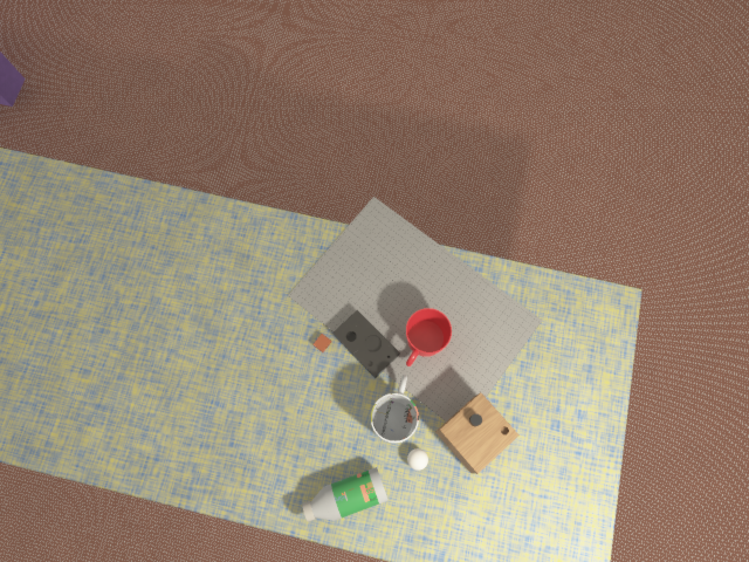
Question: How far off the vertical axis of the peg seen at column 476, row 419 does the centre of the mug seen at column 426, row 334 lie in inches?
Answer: about 6.5 inches

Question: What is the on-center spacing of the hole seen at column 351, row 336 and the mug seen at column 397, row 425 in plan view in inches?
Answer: about 6.4 inches

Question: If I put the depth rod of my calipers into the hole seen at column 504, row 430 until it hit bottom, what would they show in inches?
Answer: about 0.4 inches

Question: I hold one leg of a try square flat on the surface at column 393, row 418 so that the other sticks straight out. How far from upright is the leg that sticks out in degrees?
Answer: about 0°

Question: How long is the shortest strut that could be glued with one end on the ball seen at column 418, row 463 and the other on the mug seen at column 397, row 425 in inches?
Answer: about 0.8 inches

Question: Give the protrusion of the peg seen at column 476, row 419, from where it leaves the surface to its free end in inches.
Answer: about 0.7 inches

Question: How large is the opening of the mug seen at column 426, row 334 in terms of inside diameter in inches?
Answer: about 2.9 inches

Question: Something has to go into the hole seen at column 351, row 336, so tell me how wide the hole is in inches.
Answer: about 0.7 inches

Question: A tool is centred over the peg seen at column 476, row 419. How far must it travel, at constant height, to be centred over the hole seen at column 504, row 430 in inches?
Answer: about 2.0 inches

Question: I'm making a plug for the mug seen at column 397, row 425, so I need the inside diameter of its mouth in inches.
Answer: about 2.9 inches

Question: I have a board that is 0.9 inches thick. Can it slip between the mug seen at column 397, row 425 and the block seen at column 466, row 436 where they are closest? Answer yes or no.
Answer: yes

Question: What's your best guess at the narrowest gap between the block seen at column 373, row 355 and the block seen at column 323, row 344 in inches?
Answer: about 0.4 inches

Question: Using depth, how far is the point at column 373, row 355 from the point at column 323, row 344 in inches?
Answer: about 3.6 inches

